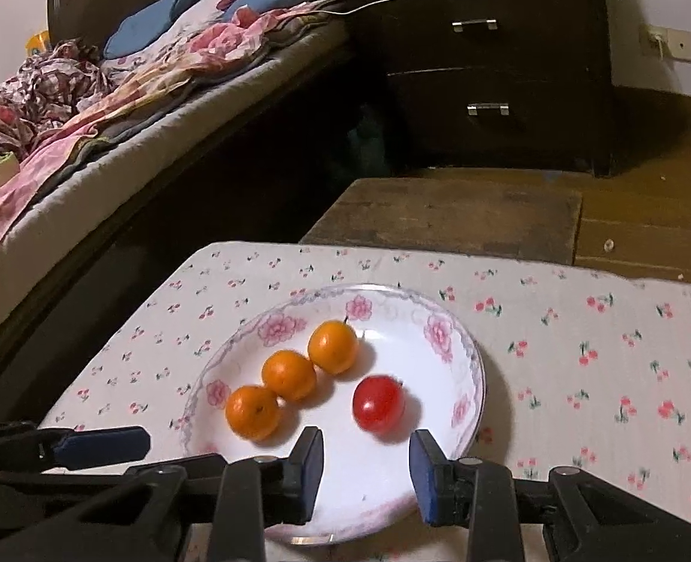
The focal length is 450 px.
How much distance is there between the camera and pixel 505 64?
832mm

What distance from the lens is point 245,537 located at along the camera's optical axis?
2.46 inches

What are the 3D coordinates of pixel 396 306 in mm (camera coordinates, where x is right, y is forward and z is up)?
(35, 304, -17)

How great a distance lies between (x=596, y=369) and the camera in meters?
0.24

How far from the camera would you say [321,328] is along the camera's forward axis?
29.2 centimetres

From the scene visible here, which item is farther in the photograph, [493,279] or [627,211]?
[627,211]

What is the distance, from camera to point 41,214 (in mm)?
385

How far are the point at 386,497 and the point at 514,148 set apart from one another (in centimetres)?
93.0

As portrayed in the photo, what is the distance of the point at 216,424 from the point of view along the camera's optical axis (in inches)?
10.75

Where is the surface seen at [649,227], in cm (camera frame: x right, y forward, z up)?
(60.0, 73.6, 12.6)

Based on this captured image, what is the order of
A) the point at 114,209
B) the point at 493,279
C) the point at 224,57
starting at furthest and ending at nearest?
the point at 224,57 > the point at 114,209 > the point at 493,279

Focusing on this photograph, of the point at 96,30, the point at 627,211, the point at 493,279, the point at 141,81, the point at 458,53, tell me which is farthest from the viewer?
the point at 96,30

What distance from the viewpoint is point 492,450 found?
0.23m

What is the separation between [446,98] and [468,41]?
150 millimetres

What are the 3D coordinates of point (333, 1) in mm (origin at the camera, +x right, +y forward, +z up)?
(-33, 871, 639)

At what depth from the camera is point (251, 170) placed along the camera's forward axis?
68.7 centimetres

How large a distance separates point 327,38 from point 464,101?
33.2 cm

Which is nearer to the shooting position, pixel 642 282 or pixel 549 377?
pixel 549 377

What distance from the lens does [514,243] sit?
1.266 feet

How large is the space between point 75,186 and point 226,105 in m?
0.28

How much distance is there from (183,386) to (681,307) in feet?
1.26

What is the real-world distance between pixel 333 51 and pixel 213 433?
859mm

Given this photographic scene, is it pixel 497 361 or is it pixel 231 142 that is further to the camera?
pixel 231 142
